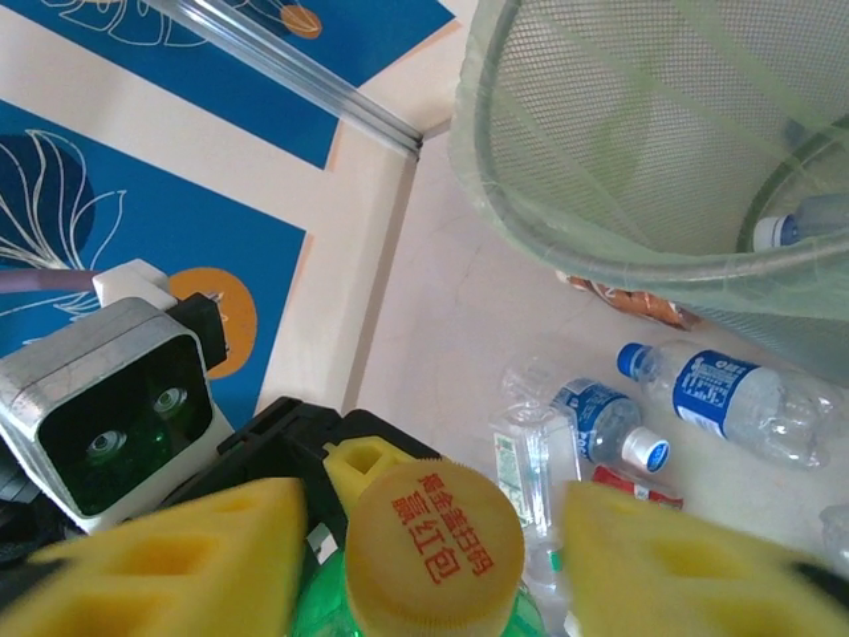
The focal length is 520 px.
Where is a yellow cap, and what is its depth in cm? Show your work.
Pixel: (434, 547)
Edges: (346, 548), (523, 548)
Span in the image = 523 − 346 = 177 px
True span ≈ 2.8 cm
Depth = focal length × true span / span in the image = 520 × 2.8 / 177 = 8.2 cm
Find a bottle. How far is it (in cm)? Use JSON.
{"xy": [779, 414], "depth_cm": 31.7}
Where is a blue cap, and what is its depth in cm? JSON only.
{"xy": [632, 354], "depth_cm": 43.3}
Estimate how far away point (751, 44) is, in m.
0.326
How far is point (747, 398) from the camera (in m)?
0.332
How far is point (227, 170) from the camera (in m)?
0.764
